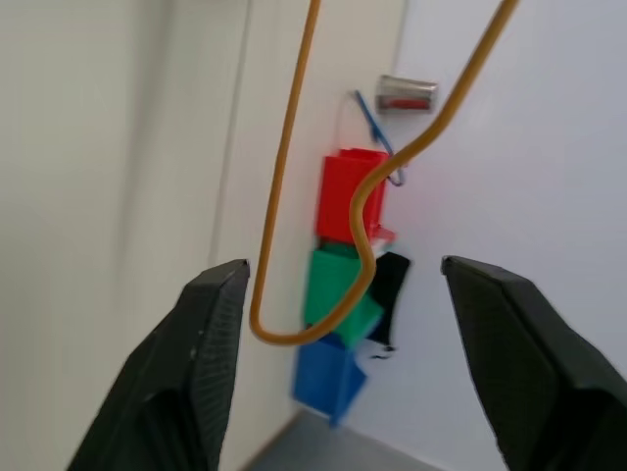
The estimated depth of the spot at x=113, y=169 from the camera is 223 mm.
The z-distance from the camera to the spot at x=193, y=369 is 62 mm.
In this image, the depth of the spot at x=490, y=275 is roughly 81 mm.
Relative to the camera, the spot at x=209, y=448 sits at a depth of 68 mm.
Of the spot at x=500, y=269 and the spot at x=156, y=353, the one nearer the lens is the spot at x=156, y=353.
The camera is separated from the spot at x=363, y=165 by 462 mm.
The distance from the spot at x=113, y=169 to the spot at x=156, y=353 is 191 mm.
